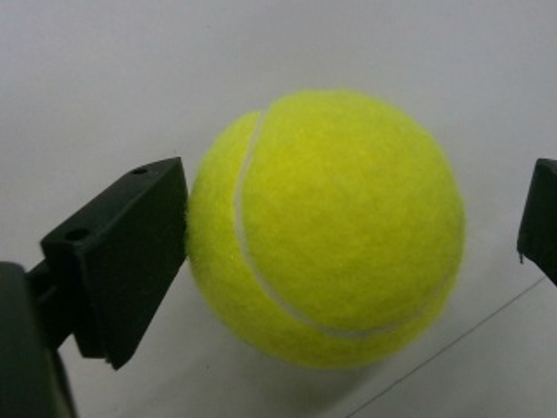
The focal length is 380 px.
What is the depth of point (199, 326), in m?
0.12
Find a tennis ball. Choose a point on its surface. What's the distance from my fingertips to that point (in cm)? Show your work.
Where the fingertips would meet: pixel (348, 192), depth ≈ 10.8 cm
Tennis ball: pixel (326, 215), depth ≈ 6.4 cm
Ahead = object depth − fingertip depth = 6.4 − 10.8 = -4.4 cm
Right of the fingertips ≈ -0.6 cm
Down from the fingertips ≈ 0.6 cm
Total distance = √(ahead² + right² + down²) = √((-4.4)² + (-0.6)² + 0.6²) = 4.5 cm
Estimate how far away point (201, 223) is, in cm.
6.5
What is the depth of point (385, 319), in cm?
6.9
